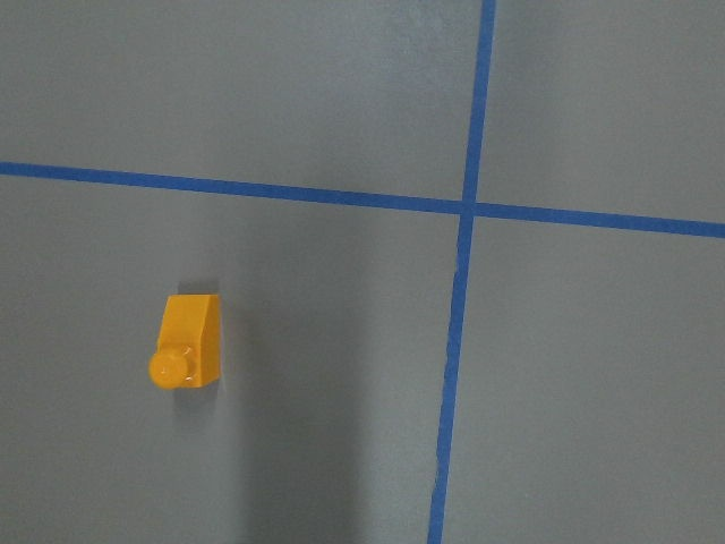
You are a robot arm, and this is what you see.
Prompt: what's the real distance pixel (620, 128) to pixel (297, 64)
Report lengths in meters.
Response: 0.239m

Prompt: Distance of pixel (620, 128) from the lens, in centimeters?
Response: 37.3cm

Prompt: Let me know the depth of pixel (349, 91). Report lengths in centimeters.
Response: 38.7cm

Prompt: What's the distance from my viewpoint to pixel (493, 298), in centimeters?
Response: 37.7cm

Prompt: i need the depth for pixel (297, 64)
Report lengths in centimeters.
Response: 39.0cm

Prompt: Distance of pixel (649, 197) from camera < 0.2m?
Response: No

